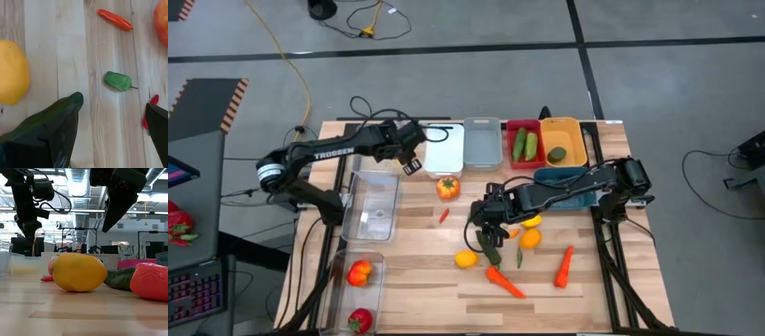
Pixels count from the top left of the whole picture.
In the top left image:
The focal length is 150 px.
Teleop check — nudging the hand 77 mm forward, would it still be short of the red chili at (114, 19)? yes
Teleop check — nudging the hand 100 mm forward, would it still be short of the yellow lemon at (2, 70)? no
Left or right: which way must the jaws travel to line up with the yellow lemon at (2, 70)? The yellow lemon at (2, 70)? left.
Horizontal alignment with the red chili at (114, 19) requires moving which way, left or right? It's right for the red chili at (114, 19).
